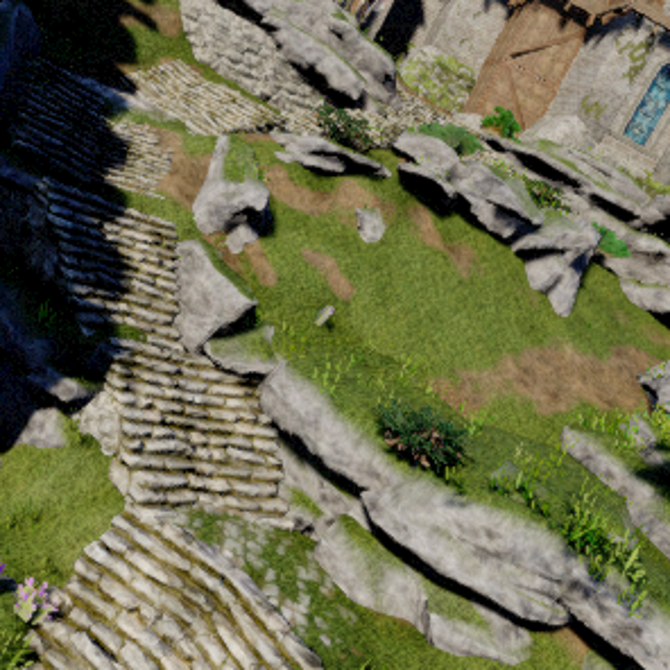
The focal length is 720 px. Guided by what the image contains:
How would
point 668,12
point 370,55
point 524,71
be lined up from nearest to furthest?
point 370,55 → point 668,12 → point 524,71

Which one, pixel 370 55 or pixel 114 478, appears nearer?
pixel 114 478

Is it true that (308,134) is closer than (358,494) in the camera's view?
No

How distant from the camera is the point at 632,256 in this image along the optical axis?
29.5 meters

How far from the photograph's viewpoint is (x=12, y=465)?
1449cm

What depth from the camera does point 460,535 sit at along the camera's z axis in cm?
1438

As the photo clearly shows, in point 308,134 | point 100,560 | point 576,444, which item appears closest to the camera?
point 100,560

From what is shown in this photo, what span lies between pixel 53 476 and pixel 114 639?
11.4 ft

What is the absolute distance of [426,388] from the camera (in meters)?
20.0

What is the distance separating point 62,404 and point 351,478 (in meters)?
6.07

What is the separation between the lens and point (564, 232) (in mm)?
25035

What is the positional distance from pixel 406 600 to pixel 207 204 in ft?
35.4

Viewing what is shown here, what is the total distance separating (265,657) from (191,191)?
12152 millimetres

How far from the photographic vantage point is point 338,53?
28.3 m

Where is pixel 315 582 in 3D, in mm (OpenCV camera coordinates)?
(-454, 4519, 14651)

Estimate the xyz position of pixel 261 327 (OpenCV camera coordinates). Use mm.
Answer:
(-1885, -283, 18091)

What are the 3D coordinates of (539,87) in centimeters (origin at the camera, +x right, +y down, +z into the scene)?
(975, -1201, 3437)

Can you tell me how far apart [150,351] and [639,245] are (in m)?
21.0

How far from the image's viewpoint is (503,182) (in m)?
24.4

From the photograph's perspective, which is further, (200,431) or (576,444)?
(576,444)

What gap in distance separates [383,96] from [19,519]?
2240 centimetres

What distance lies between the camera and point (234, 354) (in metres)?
17.1

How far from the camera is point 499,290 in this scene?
2409 centimetres
